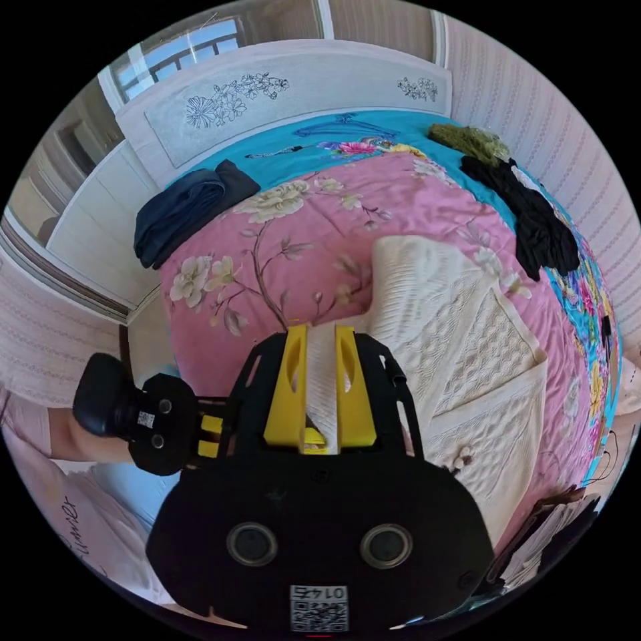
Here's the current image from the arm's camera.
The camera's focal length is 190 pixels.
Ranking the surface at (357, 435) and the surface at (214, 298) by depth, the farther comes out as the surface at (214, 298).
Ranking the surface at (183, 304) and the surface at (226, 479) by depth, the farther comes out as the surface at (183, 304).
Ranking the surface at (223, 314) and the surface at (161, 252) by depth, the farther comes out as the surface at (161, 252).
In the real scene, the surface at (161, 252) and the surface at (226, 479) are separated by 0.581 m, point to point.
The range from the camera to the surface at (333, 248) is 0.331 m.
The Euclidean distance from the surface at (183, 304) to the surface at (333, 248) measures 0.330 m.
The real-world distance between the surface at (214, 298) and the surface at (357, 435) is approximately 0.353 m.
